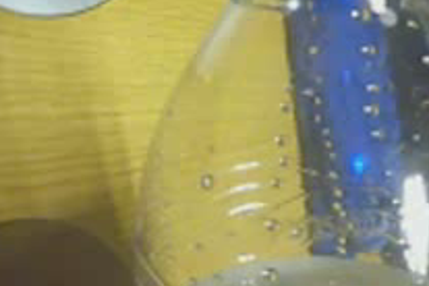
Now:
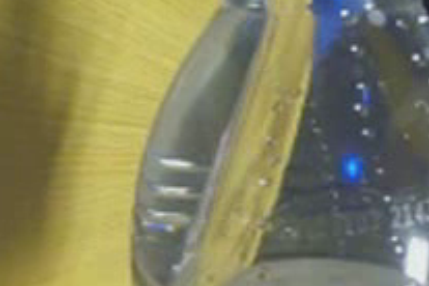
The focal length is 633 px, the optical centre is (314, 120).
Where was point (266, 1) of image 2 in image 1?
moved
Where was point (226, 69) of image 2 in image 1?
moved
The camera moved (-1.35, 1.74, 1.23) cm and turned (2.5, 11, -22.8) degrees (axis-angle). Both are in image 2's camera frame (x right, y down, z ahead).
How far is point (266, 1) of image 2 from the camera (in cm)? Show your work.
Same point in image 1: it moved, so can't triangulate
Depth by eye ~ 9.4 cm
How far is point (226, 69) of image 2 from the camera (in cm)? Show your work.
Same point in image 1: it moved, so can't triangulate
Depth by eye ~ 9.6 cm
